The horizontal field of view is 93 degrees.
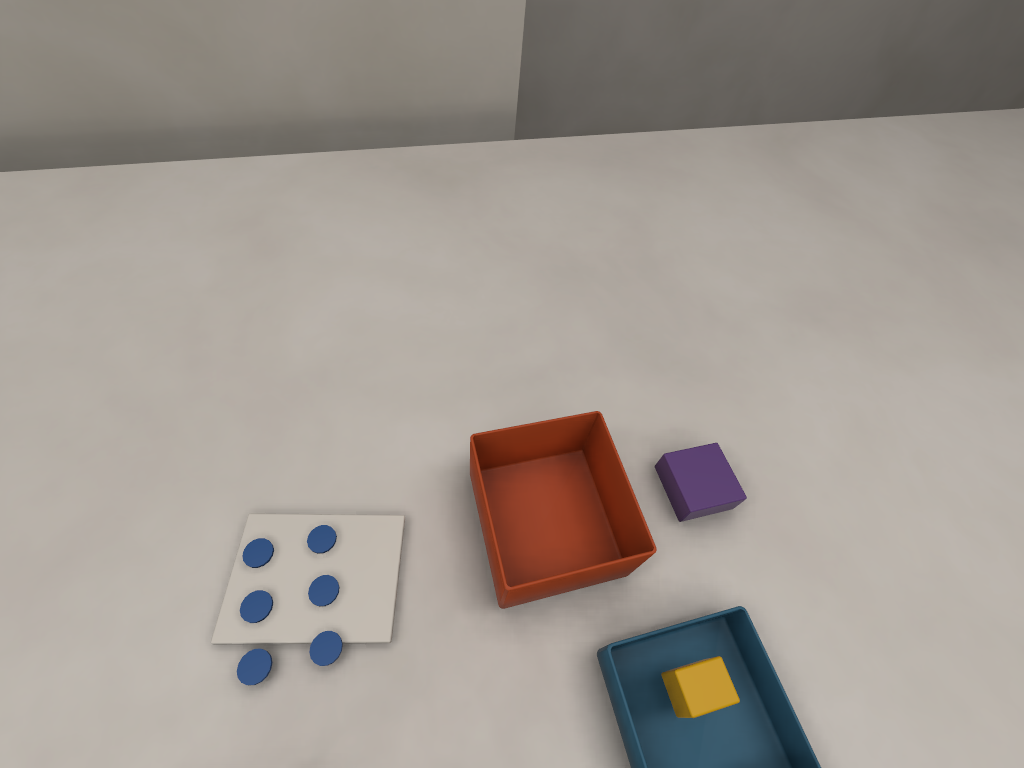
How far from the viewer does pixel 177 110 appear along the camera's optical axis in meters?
0.835

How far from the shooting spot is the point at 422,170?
87.0cm

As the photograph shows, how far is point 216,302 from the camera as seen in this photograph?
2.172 feet

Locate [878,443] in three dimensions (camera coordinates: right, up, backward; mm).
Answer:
(469, -76, -617)

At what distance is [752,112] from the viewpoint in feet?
5.962

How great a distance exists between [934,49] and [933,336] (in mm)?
1826

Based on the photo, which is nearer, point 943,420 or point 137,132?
point 943,420

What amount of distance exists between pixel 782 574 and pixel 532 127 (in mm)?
1583

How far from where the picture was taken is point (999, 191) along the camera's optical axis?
985mm

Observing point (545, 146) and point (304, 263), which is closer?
point (304, 263)

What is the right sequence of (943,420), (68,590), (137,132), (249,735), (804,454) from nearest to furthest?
(249,735), (68,590), (804,454), (943,420), (137,132)

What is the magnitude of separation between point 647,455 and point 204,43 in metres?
0.926

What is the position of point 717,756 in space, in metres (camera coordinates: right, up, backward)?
(0.178, -0.323, -0.419)

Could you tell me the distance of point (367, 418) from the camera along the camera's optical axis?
58.0cm

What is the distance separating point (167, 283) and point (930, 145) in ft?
4.970

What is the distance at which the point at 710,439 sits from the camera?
0.601 metres

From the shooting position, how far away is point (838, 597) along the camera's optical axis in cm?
50.5

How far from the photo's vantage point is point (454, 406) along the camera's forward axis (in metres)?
0.599

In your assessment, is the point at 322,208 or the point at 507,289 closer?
the point at 507,289

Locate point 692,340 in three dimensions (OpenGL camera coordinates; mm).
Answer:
(258, 62, -691)

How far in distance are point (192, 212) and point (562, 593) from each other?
2.569 feet

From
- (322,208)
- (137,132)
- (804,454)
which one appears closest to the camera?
(804,454)

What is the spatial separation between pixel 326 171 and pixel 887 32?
203.1cm
